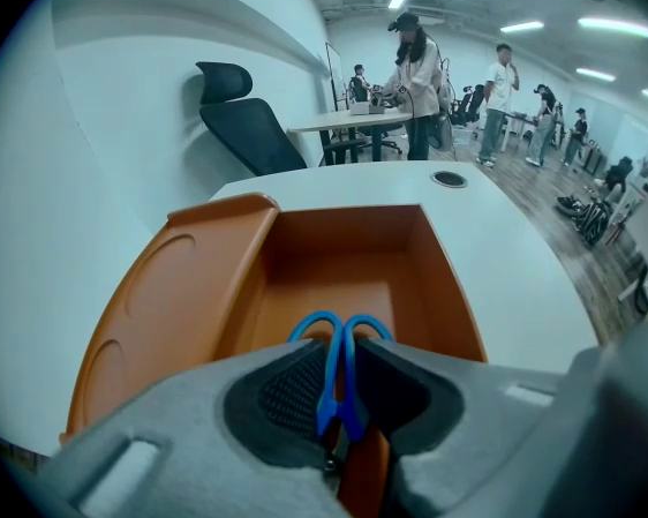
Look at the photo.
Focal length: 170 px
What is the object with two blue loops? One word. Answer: Scissors
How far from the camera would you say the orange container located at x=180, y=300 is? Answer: 93mm
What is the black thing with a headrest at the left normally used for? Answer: It is used for sitting on, usually at a desk.
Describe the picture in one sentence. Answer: A gripper holds a blue-handled tool over an open orange box on a white table, with people standing in a bright room behind.
